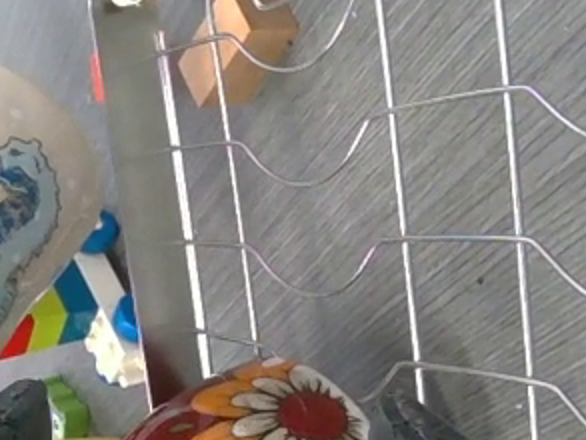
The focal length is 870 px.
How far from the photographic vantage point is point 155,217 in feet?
1.135

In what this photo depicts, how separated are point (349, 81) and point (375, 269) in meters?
0.072

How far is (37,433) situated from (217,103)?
0.261 metres

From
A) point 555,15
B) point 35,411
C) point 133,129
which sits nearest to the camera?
point 35,411

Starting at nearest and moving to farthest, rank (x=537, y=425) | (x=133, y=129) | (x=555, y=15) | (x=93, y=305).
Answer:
(x=555, y=15) → (x=537, y=425) → (x=133, y=129) → (x=93, y=305)

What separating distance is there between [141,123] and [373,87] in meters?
0.090

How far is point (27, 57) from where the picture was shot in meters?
0.566

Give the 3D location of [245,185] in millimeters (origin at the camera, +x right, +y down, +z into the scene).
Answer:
(-22, -15, 398)

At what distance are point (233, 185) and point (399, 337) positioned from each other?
11.5 cm

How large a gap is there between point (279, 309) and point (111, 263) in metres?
0.148

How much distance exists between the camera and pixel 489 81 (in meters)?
0.288

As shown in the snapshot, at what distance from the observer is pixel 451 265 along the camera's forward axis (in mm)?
310

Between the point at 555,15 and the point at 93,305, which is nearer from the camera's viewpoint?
the point at 555,15

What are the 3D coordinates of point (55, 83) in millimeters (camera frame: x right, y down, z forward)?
(-149, -85, 539)

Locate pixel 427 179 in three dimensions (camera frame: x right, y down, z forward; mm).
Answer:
(47, -14, 313)

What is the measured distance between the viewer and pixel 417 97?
31.2cm

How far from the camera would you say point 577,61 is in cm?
26.3

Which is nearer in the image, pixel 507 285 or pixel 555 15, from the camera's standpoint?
pixel 555 15

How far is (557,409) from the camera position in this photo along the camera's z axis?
28.3 cm

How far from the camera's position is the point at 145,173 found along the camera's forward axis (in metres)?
0.343

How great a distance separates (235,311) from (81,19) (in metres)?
0.200

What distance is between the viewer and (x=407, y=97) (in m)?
0.315

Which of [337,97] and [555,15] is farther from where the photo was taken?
[337,97]
